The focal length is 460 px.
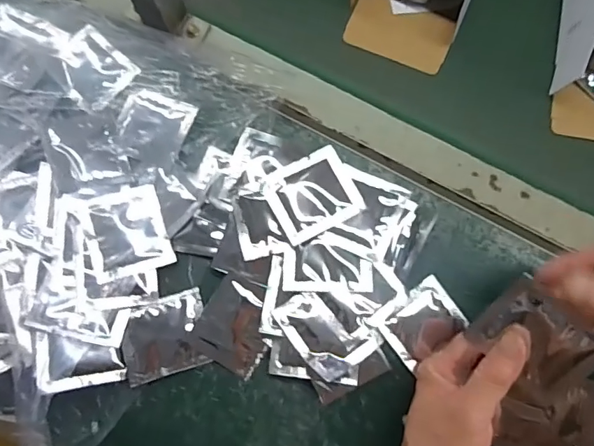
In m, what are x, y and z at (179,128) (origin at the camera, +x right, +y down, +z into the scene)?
(-0.104, -0.083, 0.408)

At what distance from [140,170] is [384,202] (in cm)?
21.6

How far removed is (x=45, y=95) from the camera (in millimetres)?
412

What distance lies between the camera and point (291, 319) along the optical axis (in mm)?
364

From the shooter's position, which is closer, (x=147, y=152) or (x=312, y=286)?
(x=312, y=286)

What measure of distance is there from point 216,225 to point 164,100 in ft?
0.41

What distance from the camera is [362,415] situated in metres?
0.37

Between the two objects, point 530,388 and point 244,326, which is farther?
point 244,326

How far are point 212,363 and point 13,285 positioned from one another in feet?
0.55

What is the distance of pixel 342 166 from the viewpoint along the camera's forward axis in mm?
393

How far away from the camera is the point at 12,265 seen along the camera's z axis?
36.2cm

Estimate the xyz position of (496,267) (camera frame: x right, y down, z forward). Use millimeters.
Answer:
(166, 37, 385)

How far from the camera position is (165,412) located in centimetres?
37.7

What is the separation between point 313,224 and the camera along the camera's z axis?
1.236 ft

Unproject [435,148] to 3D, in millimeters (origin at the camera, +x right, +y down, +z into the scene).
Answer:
(122, -66, 407)

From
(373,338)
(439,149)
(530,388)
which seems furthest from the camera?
(439,149)

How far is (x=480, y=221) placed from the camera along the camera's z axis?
0.39 meters

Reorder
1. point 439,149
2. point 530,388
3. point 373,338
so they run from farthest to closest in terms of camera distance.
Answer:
point 439,149 > point 373,338 > point 530,388

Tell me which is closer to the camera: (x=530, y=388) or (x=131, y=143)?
(x=530, y=388)

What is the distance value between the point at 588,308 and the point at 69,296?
362 mm

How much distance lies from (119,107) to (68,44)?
7.8 centimetres

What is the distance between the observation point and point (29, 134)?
387 millimetres

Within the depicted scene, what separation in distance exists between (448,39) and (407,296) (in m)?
0.24
